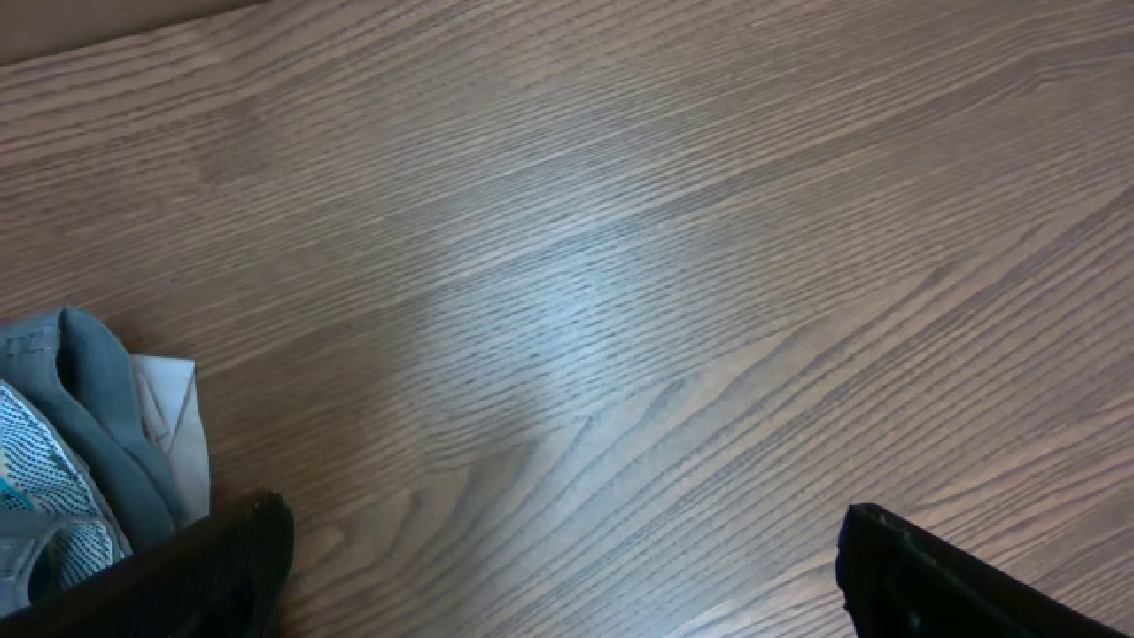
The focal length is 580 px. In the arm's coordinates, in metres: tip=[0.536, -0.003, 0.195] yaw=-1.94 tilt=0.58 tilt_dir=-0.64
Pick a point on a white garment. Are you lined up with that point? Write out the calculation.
White garment: pixel (163, 378)
Going straight down, the gripper lands at: (498, 424)
Offset right in the image ≈ -0.143 m
Offset up in the image ≈ 0.022 m
Image right, in the arm's axes = (cos(yaw), sin(yaw)) = (cos(-1.94), sin(-1.94)) = (-0.361, -0.933)
Image up, in the arm's axes = (-sin(yaw), cos(yaw)) = (0.933, -0.361)
Move = offset right × image right + offset up × image up = -0.143 × (-0.361, -0.933) + 0.022 × (0.933, -0.361) = (0.072, 0.125) m
New position = tip + move = (0.536, -0.003) + (0.072, 0.125) = (0.608, 0.122) m
Length of the move = √(0.072² + 0.125²) = 0.144 m
Lined up (within 0.02 m)? 0.144 ≥ 0.02, so no
